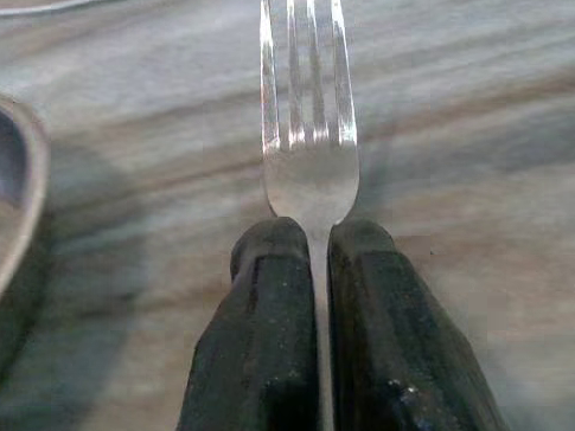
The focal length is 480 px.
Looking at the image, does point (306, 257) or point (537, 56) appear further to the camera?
point (537, 56)

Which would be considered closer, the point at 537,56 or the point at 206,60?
the point at 537,56

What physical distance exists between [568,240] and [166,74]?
0.505 ft

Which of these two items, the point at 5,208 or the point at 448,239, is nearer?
the point at 448,239

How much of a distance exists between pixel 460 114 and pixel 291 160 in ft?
0.158

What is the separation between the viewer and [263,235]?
104mm

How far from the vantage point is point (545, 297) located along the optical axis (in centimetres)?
9.2

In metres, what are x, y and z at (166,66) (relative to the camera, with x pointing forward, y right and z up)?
(0.196, -0.050, 0.061)

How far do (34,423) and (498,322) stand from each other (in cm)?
9.6

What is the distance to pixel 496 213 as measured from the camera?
108mm

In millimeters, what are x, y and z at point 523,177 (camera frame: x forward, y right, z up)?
(114, 56, 9)

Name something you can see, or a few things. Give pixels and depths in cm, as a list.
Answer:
- fork (308,129): 14.1 cm

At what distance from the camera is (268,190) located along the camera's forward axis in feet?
0.424

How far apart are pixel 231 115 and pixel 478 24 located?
0.289ft

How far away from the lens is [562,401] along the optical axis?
0.257 ft

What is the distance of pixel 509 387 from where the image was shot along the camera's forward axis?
0.081 meters

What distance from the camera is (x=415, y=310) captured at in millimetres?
71

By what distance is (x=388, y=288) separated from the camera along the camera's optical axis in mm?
74
